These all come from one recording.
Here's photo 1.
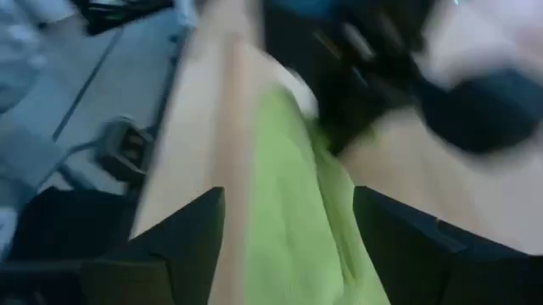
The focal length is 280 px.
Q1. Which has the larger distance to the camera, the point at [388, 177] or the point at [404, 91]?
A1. the point at [388, 177]

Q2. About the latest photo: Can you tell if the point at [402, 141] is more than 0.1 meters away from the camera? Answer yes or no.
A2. yes

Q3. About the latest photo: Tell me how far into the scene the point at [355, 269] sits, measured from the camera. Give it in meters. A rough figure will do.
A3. 0.17 meters

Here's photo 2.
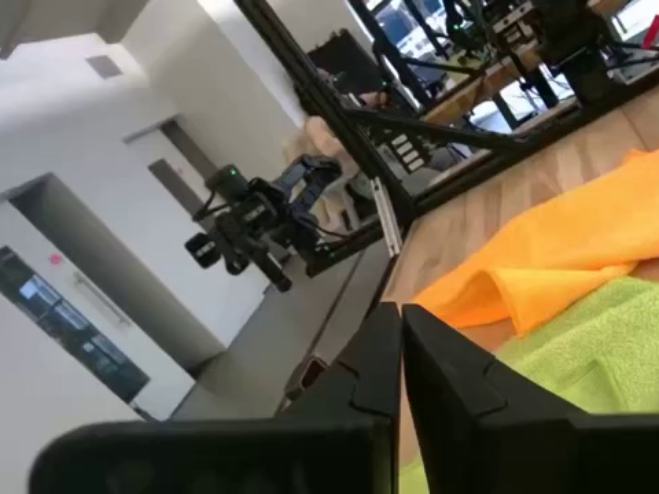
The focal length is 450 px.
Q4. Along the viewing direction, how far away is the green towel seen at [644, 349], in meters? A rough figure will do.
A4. 0.27 meters

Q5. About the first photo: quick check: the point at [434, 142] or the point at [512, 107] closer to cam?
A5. the point at [512, 107]

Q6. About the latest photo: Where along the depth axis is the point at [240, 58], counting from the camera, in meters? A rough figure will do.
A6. 4.02 meters

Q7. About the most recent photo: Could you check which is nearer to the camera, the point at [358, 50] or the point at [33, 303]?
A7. the point at [358, 50]

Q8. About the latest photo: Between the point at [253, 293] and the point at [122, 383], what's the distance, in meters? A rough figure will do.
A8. 1.30 meters

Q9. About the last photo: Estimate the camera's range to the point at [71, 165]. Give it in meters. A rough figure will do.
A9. 3.57 meters

